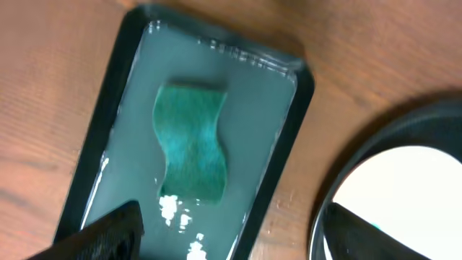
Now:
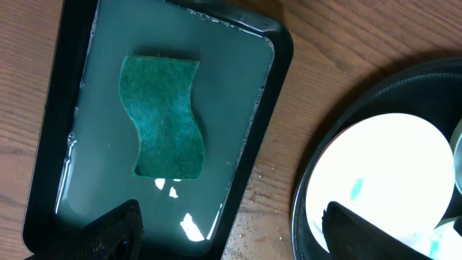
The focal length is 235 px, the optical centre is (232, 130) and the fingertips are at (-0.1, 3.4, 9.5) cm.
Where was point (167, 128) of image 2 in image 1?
[194, 153]
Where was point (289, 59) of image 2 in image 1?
[311, 93]
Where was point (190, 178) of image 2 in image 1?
[211, 204]
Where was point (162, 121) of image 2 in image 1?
[189, 146]
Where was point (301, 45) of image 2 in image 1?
[321, 82]
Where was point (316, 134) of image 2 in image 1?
[333, 166]
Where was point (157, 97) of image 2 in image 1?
[186, 124]
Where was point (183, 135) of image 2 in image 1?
[208, 160]
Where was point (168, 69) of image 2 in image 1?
[199, 98]
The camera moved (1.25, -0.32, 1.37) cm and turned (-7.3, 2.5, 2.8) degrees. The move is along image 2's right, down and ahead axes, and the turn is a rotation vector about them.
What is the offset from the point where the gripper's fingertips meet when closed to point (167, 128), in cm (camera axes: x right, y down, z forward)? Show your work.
Same point in image 1: (194, 153)
Lens distortion: small
With the camera's turn undone = (194, 153) rotated by (7.3, -2.5, -2.8) degrees = (184, 125)
Parallax in x = 184 - 167 = 17 px
Pixels from centre = 184 - 232 = -48 px
Depth = (focal length * move right - pixels from centre * move ahead) / parallax = (235 * 1.25 - (-48) * 1.37) / 17 = (293.75 - (-65.76)) / 17 = 359.51 / 17 = 21.1 cm
Right of the camera = (x - centre x) * depth / focal length = (167 - 232) * 21.1 / 235 = -5.8 cm
Down from the camera = (y - centre y) * depth / focal length = (128 - 130) * 21.1 / 235 = -0.2 cm
From the fingertips = (right, down, depth) - fingertips = (-5.8, -0.2, 21.1) - (-0.1, 3.4, 9.5) = (-5.7, -3.6, 11.6) cm
Would closing now pinch that exact spot? no
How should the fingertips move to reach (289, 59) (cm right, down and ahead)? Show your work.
Same point in image 1: (311, 93)
Lens distortion: small
With the camera's turn undone = (311, 93) rotated by (7.3, -2.5, -2.8) degrees = (299, 59)
Parallax in x = 299 - 289 = 10 px
Pixels from centre = 299 - 232 = 67 px
Depth = (focal length * move right - pixels from centre * move ahead) / parallax = (235 * 1.25 - 67 * 1.37) / 10 = (293.75 - 91.79) / 10 = 201.96 / 10 = 20.2 cm
Right of the camera = (x - centre x) * depth / focal length = (289 - 232) * 20.2 / 235 = 4.9 cm
Down from the camera = (y - centre y) * depth / focal length = (59 - 130) * 20.2 / 235 = -6.1 cm
From the fingertips = (right, down, depth) - fingertips = (4.9, -6.1, 20.2) - (-0.1, 3.4, 9.5) = (5.0, -9.5, 10.7) cm
Would closing now pinch that exact spot? no
